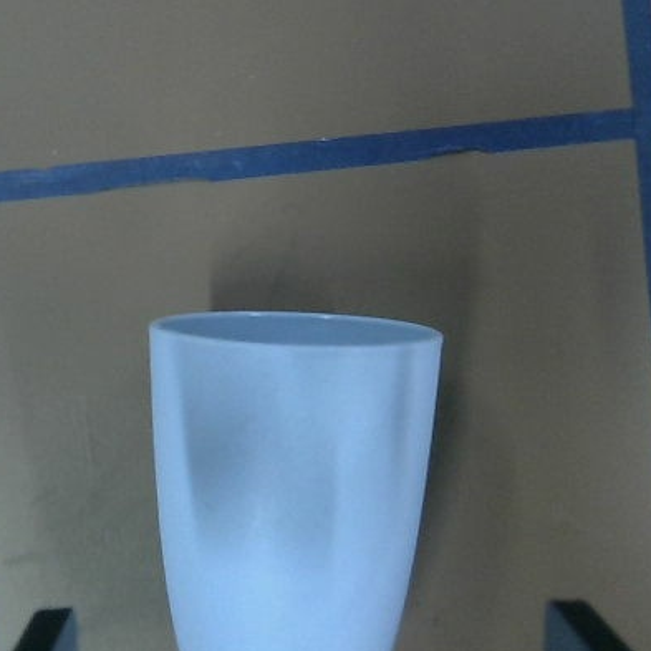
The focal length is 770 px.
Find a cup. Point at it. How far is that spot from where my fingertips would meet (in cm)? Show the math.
Where the fingertips would meet: pixel (305, 622), depth ≈ 16.0 cm
Cup: pixel (295, 507), depth ≈ 18.6 cm
Ahead = object depth − fingertip depth = 18.6 − 16.0 = 2.6 cm
Right of the fingertips ≈ -0.1 cm
Down from the fingertips ≈ -1.9 cm
Distance = √(ahead² + right² + down²) = √(2.6² + (-0.1)² + (-1.9)²) = 3.2 cm
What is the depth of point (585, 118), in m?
0.247
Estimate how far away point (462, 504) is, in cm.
25.2
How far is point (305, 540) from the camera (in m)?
0.186
